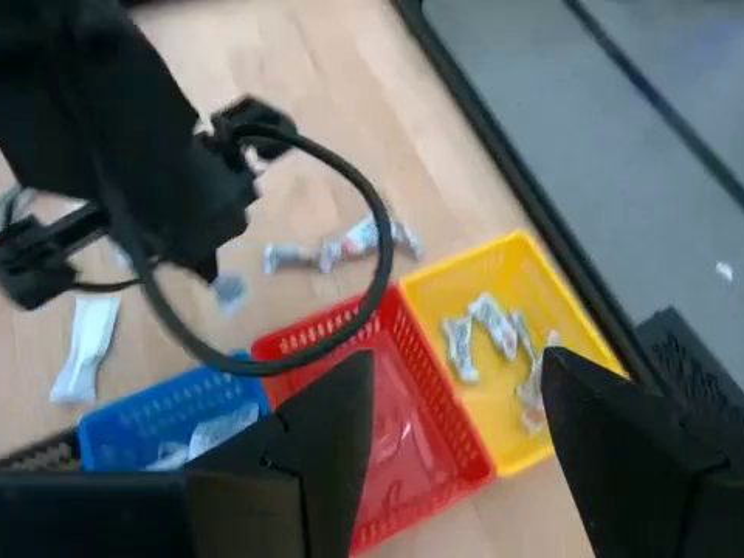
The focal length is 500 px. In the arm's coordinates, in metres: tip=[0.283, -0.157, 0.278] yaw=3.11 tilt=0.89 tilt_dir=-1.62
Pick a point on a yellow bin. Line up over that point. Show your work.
Yellow bin: pixel (504, 268)
Going straight down, the gripper lands at: (414, 504)
Error right in the picture ≈ 0.074 m
Error up in the picture ≈ 0.178 m
Picture right, in the arm's axes = (cos(yaw), sin(yaw)) = (cos(3.11), sin(3.11)) = (-1.000, 0.032)
Picture up, in the arm's axes = (-sin(yaw), cos(yaw)) = (-0.032, -1.000)
Move = error right × picture right + error up × picture up = 0.074 × (-1.000, 0.032) + 0.178 × (-0.032, -1.000) = (-0.080, -0.176) m
Target = tip + move = (0.283, -0.157) + (-0.080, -0.176) = (0.203, -0.333) m
Distance to move = √((-0.080)² + (-0.176)²) = 0.193 m
Already lined up (within 0.02 m)? 0.193 ≥ 0.02, so no
